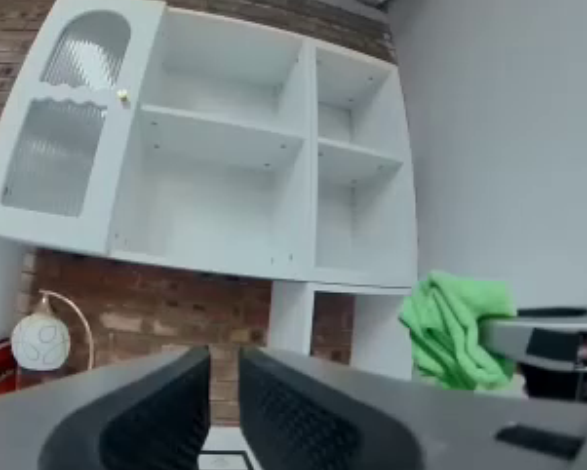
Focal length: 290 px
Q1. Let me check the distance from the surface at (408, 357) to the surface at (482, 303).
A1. 56.7 cm.

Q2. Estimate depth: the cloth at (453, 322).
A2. 23.5 cm.

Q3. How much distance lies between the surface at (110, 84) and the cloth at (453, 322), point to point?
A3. 70.5 cm.

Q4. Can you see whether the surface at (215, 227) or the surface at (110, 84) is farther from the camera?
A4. The surface at (215, 227).

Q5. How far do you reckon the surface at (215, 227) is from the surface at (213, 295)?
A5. 20.9 cm.

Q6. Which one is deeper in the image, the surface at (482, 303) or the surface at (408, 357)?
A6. The surface at (408, 357).

